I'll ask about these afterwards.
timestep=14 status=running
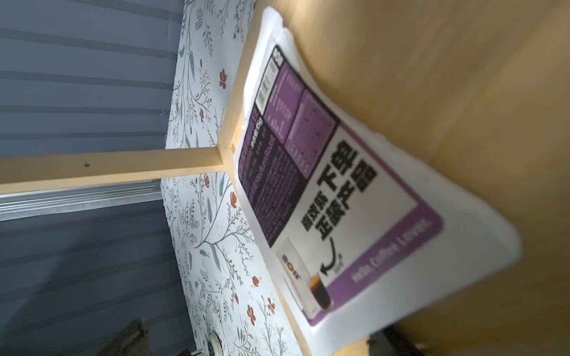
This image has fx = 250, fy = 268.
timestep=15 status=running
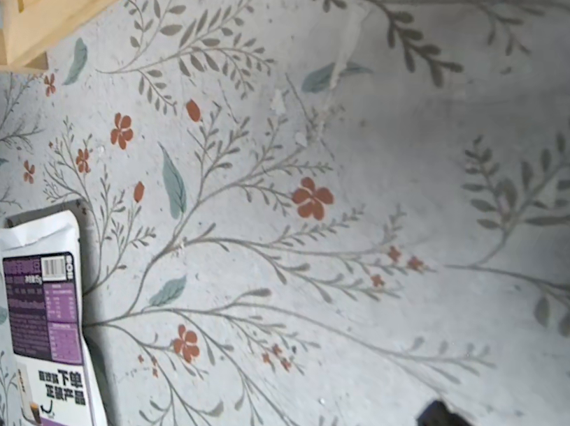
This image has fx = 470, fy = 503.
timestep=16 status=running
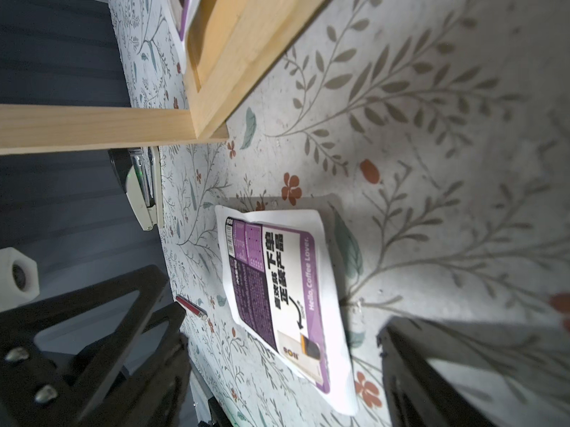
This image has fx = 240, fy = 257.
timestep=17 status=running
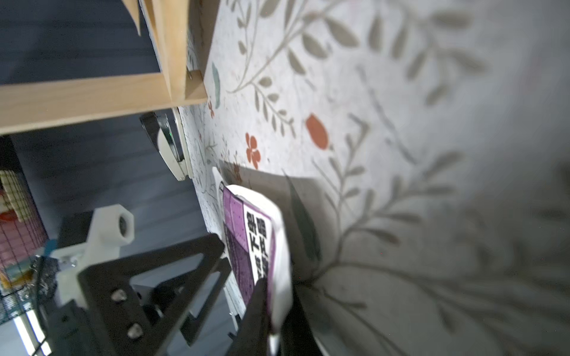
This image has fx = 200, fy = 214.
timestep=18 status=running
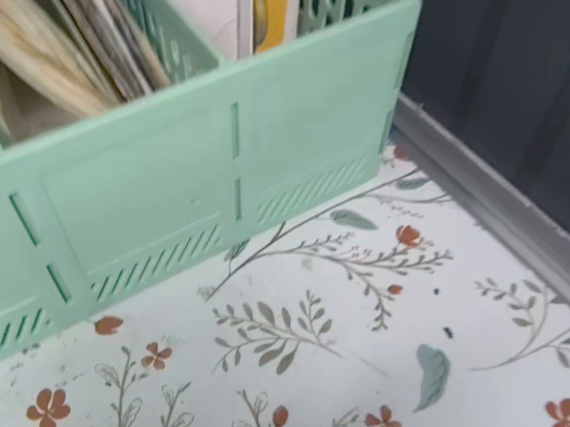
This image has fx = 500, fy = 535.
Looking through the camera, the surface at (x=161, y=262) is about 22.5 cm away.
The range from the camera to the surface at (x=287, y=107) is 20.8 cm.
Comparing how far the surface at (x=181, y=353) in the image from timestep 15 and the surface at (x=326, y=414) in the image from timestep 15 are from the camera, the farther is the surface at (x=181, y=353) in the image from timestep 15.
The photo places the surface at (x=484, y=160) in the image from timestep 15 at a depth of 13.5 cm.
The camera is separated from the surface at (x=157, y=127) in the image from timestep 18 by 17.8 cm.
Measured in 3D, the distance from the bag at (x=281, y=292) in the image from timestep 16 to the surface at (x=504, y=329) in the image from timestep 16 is 9.6 cm.
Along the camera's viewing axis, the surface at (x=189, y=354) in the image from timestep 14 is 31.3 cm out.
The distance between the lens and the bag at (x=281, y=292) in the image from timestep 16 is 13.8 cm.
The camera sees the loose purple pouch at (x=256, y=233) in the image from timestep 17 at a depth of 9.3 cm.
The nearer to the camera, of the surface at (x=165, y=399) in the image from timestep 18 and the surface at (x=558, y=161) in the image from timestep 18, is the surface at (x=165, y=399) in the image from timestep 18.
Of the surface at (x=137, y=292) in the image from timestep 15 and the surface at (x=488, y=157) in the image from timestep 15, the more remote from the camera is the surface at (x=137, y=292) in the image from timestep 15.
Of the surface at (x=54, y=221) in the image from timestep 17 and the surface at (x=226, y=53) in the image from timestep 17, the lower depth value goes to the surface at (x=226, y=53) in the image from timestep 17.
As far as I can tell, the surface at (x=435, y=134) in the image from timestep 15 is 14.1 cm from the camera.
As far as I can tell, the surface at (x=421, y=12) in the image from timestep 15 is 13.9 cm from the camera.
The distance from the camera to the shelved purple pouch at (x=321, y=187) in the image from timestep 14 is 10.3 cm.
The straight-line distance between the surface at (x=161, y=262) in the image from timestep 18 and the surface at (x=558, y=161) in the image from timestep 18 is 20.3 cm.
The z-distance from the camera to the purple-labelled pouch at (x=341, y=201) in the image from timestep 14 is 9.6 cm.
